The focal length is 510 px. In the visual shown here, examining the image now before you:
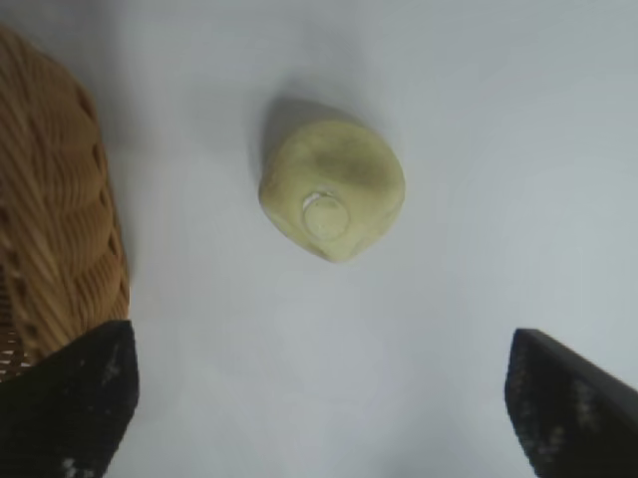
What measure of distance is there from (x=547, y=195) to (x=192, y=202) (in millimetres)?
166

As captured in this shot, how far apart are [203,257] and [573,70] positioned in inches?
7.44

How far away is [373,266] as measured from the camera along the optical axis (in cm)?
25.3

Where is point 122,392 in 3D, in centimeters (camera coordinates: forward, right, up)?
(11.2, -4.3, -3.5)

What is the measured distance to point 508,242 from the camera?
239 millimetres

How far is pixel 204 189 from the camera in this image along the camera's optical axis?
0.808ft

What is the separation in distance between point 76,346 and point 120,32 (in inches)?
6.75

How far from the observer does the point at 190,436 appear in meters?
0.301

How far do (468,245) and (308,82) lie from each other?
106mm

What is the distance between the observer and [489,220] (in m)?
0.236

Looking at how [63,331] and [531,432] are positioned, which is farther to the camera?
[63,331]

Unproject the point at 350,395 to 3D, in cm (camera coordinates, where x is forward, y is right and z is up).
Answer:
(28.0, 1.7, -9.0)

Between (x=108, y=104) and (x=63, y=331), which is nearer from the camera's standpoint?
(x=63, y=331)

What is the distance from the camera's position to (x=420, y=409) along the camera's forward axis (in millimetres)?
279

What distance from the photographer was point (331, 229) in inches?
7.60

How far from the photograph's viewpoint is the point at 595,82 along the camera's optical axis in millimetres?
212

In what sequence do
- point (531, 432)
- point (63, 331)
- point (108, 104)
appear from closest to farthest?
point (531, 432)
point (63, 331)
point (108, 104)

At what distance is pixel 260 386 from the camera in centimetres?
28.4

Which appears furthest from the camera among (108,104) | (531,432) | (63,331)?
(108,104)

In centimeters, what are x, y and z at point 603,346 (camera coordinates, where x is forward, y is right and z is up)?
(25.7, 14.3, -5.7)

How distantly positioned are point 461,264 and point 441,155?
0.181 feet

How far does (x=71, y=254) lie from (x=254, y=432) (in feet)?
0.545

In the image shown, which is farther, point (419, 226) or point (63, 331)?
point (419, 226)
